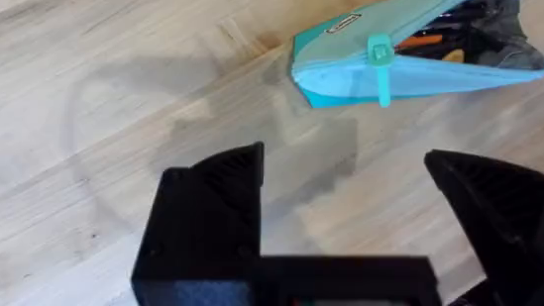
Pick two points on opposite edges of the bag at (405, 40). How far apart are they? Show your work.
Real size ≈ 23.0 cm
Opposite edges: (292, 61), (517, 21)
Apparent size = √((517 − 292)² + (61 − 21)²) = 229 px
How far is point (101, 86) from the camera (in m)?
0.334
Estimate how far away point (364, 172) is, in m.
0.393
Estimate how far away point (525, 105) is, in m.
0.428
